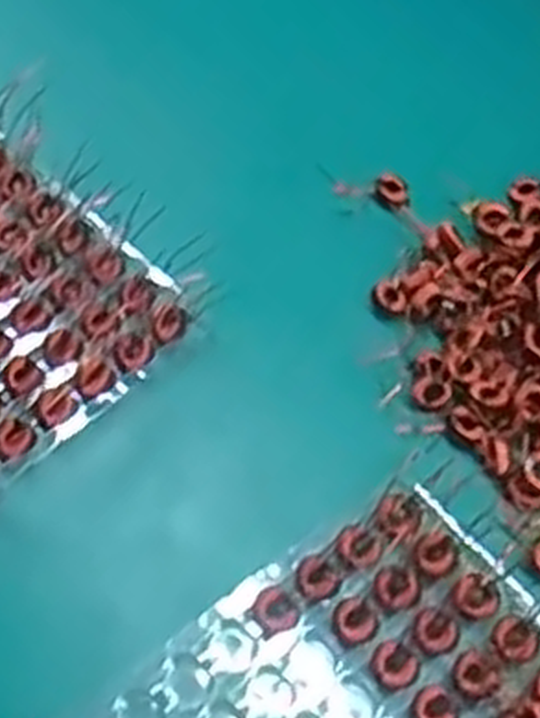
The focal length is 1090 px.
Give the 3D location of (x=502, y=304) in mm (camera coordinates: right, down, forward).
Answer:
(161, -37, 773)

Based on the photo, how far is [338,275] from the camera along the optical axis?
80.6cm

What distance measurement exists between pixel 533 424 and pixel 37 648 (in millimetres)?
344

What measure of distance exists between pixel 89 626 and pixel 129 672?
0.123ft

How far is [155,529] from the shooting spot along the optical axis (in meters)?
0.675

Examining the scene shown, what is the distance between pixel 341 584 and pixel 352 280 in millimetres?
241

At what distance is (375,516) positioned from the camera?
2.241 feet

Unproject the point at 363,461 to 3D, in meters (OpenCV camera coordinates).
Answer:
(0.060, 0.067, 0.710)

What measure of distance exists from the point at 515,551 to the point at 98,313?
12.44 inches

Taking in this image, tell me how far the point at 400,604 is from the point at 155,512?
0.525 feet

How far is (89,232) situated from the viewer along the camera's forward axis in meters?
0.778

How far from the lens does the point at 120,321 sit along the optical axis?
2.459ft

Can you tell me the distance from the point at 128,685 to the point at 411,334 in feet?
1.036

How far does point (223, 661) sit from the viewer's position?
0.633 metres

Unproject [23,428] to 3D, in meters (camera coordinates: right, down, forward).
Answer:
(-0.160, 0.045, 0.699)

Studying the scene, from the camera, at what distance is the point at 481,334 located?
76.3 cm

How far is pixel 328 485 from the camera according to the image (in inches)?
27.39

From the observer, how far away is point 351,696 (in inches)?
24.87
